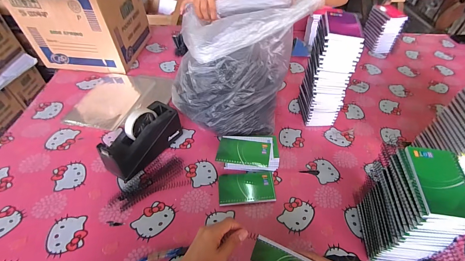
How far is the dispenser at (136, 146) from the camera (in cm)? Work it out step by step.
Edges: (106, 169), (176, 111)
Real size ≈ 23.0 cm
Size in pixels = √((176 − 106)² + (169 − 111)²) = 91 px
Focal length ≈ 250 px
Distance = focal length × real size / size in pixels = 250 × 23.0 / 91 = 63.2 cm
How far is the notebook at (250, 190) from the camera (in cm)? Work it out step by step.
Edges: (218, 190), (274, 186)
Real size ≈ 13.6 cm
Size in pixels = √((274 − 218)² + (190 − 186)²) = 56 px
Distance = focal length × real size / size in pixels = 250 × 13.6 / 56 = 60.7 cm
